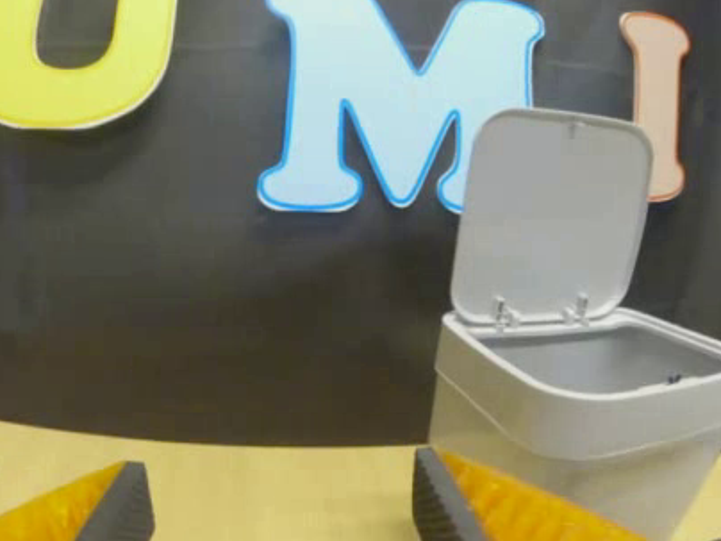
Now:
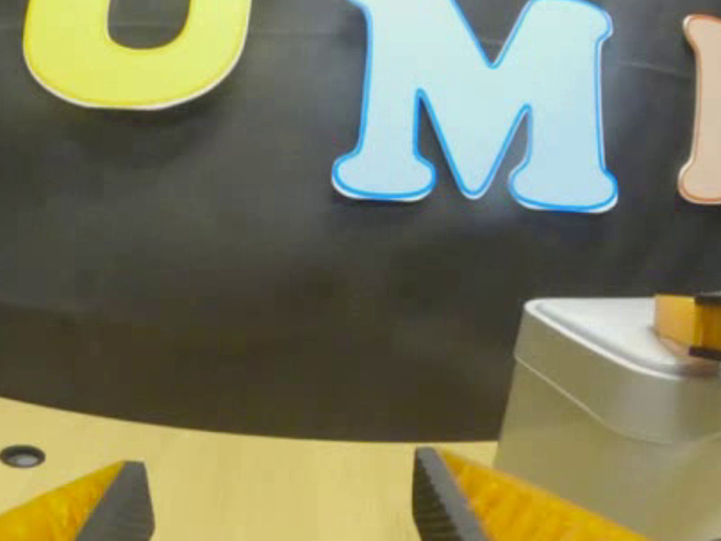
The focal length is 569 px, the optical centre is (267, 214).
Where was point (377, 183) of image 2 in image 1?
[303, 195]
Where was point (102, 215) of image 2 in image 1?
[37, 233]
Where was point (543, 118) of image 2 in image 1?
[472, 124]
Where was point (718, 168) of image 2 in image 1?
[659, 166]
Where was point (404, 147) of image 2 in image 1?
[330, 158]
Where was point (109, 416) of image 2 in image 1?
[58, 429]
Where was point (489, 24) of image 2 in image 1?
[416, 30]
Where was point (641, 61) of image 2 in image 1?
[576, 61]
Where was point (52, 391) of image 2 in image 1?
[2, 406]
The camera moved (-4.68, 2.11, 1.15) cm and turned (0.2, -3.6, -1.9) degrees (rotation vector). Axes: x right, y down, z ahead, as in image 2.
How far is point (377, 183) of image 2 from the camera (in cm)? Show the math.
Same point in image 1: (303, 195)
Lens distortion: small
Without the rotation = (303, 195) rotated by (-0.2, 3.6, 1.9) degrees = (340, 199)
Shift in x = 340 - 377 = -37 px
Pixels from centre = 340 - 267 = 73 px
Depth = (focal length * move right - pixels from centre * move ahead) / shift = (569 * (-4.68) - 73 * 1.15) / (-37) = (-2662.92 - 83.95) / (-37) = -2746.87 / (-37) = 74.2 cm
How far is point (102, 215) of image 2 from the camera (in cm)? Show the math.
Same point in image 1: (37, 233)
Lens distortion: too large to triangulate
Estimated depth: about 74.1 cm
